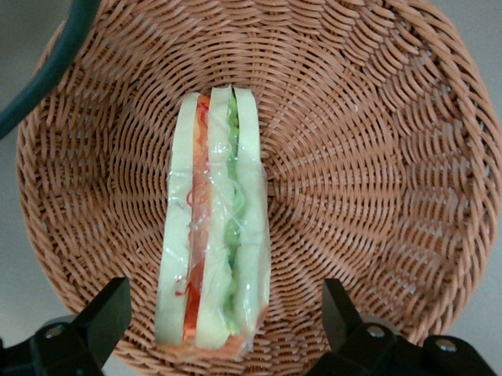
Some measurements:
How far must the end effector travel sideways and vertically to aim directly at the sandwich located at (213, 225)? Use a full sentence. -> The lateral and vertical move bringing the gripper in line with the sandwich located at (213, 225) is 0.6cm to the left and 3.2cm up.
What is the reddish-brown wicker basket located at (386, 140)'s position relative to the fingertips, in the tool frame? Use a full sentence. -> For the tool tip to get to the reddish-brown wicker basket located at (386, 140), move it 10.2cm to the right, 6.7cm up and 6.7cm forward.
